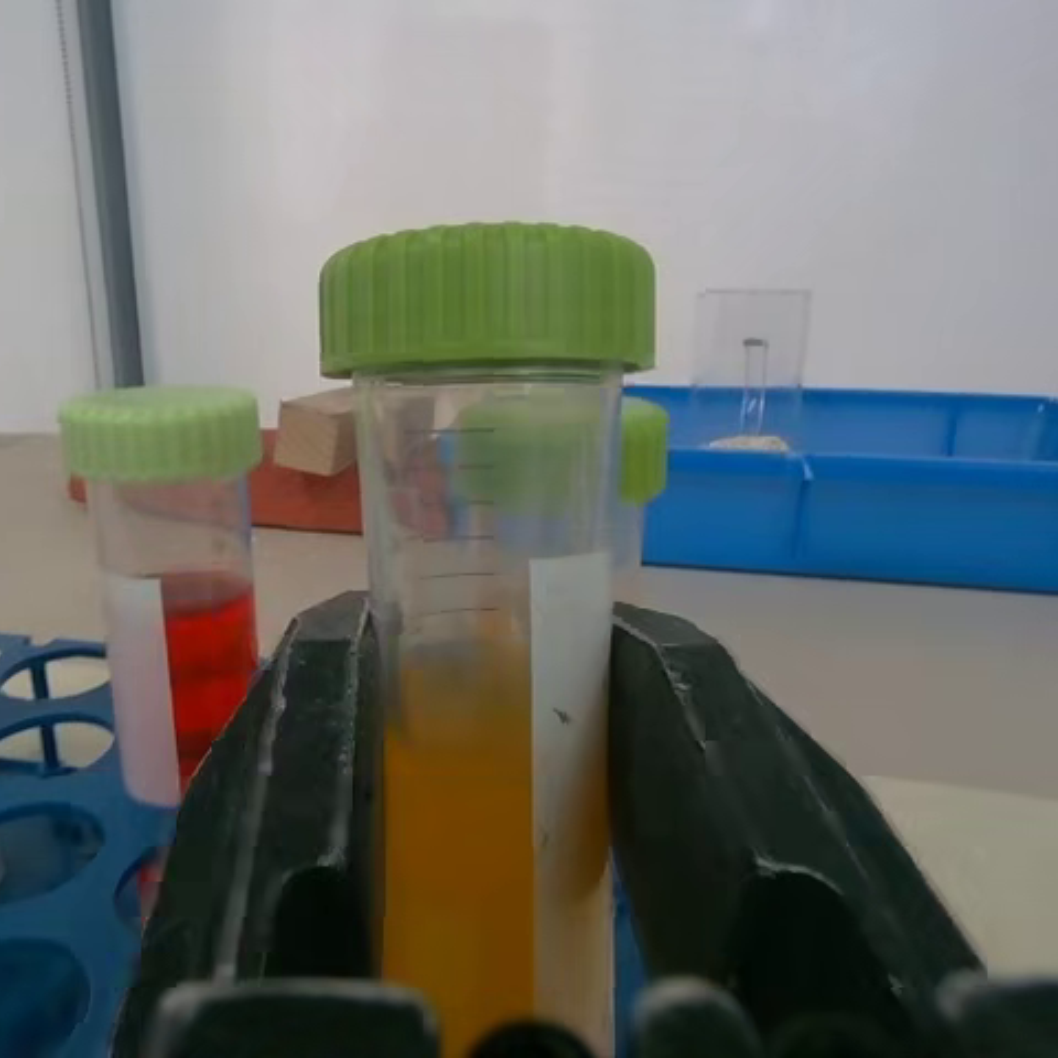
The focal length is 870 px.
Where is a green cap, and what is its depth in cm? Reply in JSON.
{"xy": [459, 296], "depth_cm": 7.3}
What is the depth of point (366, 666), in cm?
7.9
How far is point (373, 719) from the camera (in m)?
0.074
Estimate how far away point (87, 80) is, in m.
0.857
